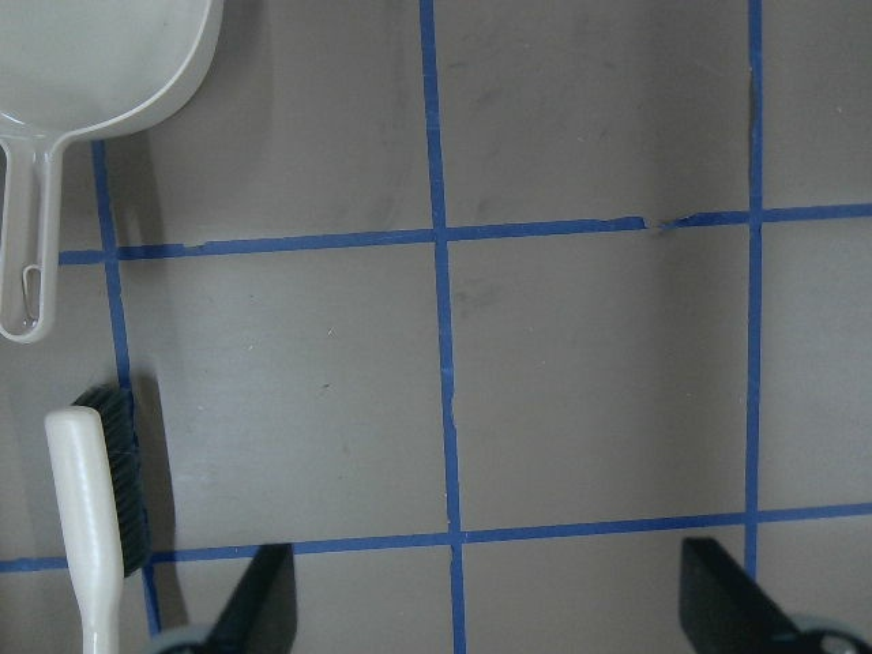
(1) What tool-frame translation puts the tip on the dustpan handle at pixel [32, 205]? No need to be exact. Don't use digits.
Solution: left two hundred sixty-four millimetres / up one hundred ten millimetres / forward two hundred thirty-six millimetres
